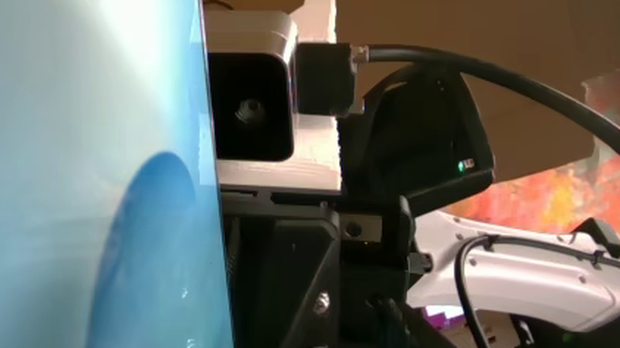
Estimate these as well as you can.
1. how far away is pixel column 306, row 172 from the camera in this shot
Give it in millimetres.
About 156 mm.
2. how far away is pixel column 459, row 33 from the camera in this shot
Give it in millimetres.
About 888 mm.
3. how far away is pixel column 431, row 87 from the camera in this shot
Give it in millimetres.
About 226 mm.
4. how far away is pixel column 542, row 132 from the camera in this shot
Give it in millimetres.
About 984 mm.
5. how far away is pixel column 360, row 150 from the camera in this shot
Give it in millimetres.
About 230 mm.
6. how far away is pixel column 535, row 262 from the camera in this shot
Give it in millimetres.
About 342 mm.
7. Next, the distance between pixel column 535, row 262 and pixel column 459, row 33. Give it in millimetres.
The distance is about 645 mm.
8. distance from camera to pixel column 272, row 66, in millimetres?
Looks like 125 mm.
